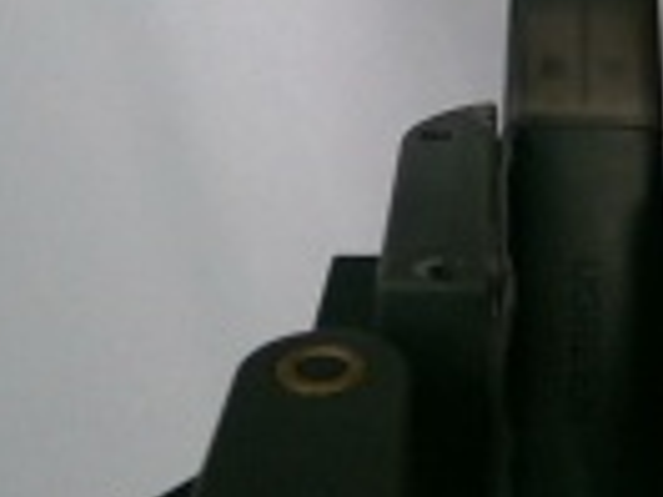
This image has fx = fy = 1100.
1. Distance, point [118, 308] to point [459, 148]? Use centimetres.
9.7 centimetres
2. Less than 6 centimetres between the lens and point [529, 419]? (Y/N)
N
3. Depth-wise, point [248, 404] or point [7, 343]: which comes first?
point [248, 404]
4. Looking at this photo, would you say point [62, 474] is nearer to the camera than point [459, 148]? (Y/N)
N
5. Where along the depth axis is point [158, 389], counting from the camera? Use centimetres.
17.1 centimetres
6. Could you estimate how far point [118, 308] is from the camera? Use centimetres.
17.6 centimetres
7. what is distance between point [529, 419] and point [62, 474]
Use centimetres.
10.3 centimetres
